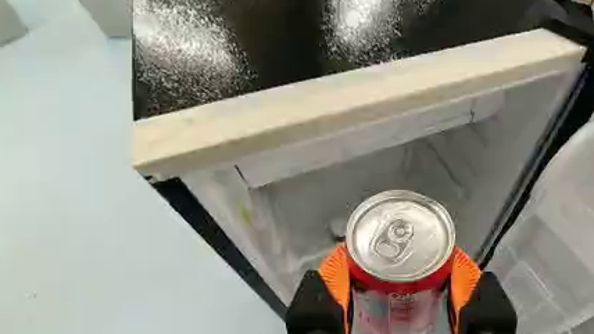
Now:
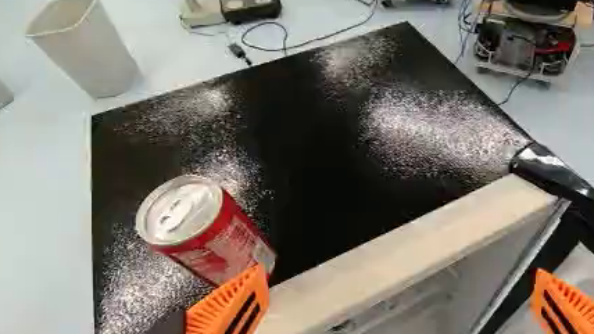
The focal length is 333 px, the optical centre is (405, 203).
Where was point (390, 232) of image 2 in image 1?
[425, 54]
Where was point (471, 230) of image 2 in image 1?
[503, 59]
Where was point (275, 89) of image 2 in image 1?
out of view
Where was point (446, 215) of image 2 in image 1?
[479, 48]
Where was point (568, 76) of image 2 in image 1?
hidden
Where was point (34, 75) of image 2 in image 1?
[49, 13]
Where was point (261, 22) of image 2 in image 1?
out of view
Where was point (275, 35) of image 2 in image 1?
out of view
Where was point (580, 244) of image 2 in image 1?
out of view
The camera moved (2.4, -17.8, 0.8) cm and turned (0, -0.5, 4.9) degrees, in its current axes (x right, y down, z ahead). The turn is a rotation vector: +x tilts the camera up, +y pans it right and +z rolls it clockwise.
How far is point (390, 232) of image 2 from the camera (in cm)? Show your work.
Match in image 1: (425, 54)
Lens distortion: small
Corrected for the turn = (425, 54) rotated by (0, 0.5, -4.9) degrees = (415, 53)
Shift in y = 53 - 232 = -179 px
Pixels from centre = 53 - 203 = -150 px
Depth = (focal length · move down - pixels from centre · move ahead) / shift = (333 · (-17.8) - (-150) · 0.8) / (-179) = (-5927.4 - (-120)) / (-179) = -5807.4 / (-179) = 32.4 cm
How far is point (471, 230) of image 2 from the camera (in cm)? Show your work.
Match in image 1: (503, 59)
Lens distortion: small
Corrected for the turn = (503, 59) rotated by (0, 0.5, -4.9) degrees = (493, 51)
Shift in y = 51 - 230 = -179 px
Pixels from centre = 51 - 203 = -152 px
Depth = (focal length · move down - pixels from centre · move ahead) / shift = (333 · (-17.8) - (-152) · 0.8) / (-179) = (-5927.4 - (-121.6)) / (-179) = -5805.8 / (-179) = 32.4 cm
